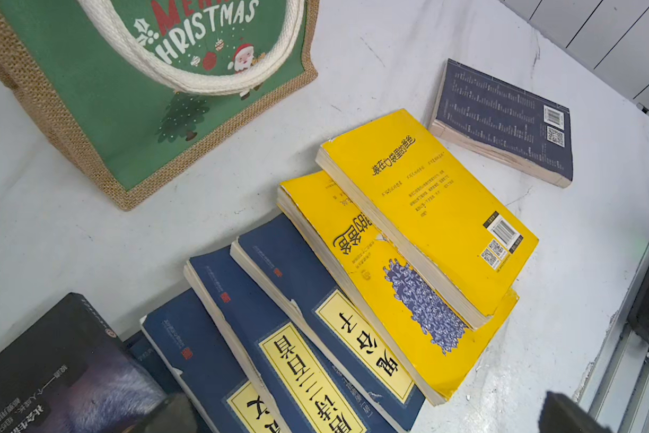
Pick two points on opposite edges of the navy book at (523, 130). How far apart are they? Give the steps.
Actual size ≈ 18.3 cm
Edge pixels: (437, 95), (571, 150)
Size in the image = sqrt((571 - 437)^2 + (150 - 95)^2) = 145 px
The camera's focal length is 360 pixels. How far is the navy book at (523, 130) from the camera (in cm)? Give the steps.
Depth = focal length * actual size / size in the image = 360 * 18.3 / 145 = 45.4 cm
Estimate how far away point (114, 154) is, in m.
0.278
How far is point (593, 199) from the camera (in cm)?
44.5
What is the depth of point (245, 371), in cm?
24.7
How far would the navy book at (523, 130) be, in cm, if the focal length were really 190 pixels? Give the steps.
Depth = focal length * actual size / size in the image = 190 * 18.3 / 145 = 24.0 cm
